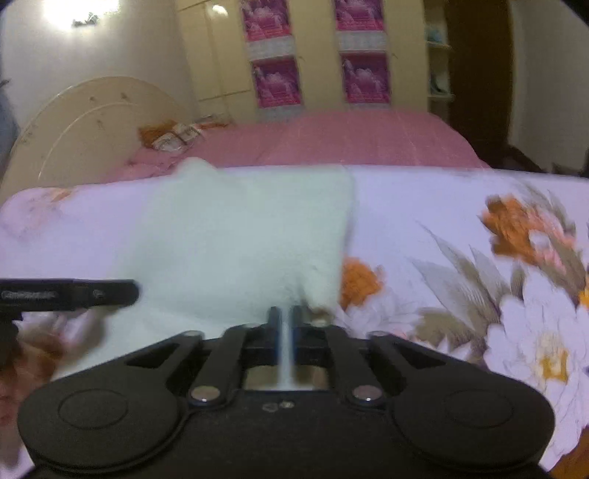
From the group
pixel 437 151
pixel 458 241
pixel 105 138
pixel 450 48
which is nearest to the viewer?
pixel 458 241

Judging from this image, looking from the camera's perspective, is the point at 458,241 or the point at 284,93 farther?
the point at 284,93

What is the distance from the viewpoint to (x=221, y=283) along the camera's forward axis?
0.562 feet

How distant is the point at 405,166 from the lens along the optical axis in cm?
90.5

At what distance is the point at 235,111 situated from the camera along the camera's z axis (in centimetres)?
210.7

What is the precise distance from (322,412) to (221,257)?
14.7cm

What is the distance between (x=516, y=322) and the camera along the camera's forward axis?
0.421 feet

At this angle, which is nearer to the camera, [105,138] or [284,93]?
[105,138]

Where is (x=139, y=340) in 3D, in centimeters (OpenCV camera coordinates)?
(-9.4, 5.4, 14.8)

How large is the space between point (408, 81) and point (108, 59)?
2.137 m

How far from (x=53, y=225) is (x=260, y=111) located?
209.9cm

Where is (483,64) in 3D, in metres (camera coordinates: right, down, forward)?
(1.856, -1.819, 1.686)

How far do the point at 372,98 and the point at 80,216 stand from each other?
218.5cm

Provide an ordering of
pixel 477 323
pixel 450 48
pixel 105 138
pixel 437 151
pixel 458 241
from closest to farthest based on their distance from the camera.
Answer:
pixel 477 323
pixel 458 241
pixel 437 151
pixel 105 138
pixel 450 48

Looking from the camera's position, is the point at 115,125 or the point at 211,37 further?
the point at 211,37

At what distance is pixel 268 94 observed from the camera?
198.5 cm

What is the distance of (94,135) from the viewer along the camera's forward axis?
1.107 metres

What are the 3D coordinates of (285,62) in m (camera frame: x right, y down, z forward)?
(-0.038, -1.498, 1.787)

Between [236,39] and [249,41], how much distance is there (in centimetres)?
10.3

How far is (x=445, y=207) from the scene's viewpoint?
227mm

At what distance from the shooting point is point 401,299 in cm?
16.4

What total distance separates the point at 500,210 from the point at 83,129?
63.84 inches

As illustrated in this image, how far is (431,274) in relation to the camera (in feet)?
0.571
